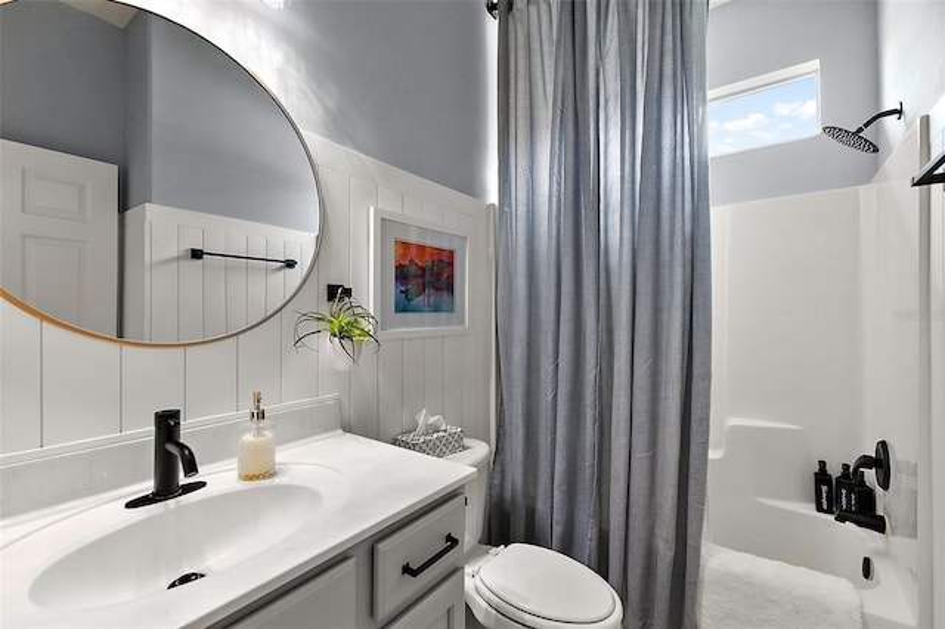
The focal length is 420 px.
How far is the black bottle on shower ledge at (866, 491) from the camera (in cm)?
169.5
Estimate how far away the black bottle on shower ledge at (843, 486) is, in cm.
175.2
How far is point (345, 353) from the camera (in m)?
1.236
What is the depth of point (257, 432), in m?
0.949
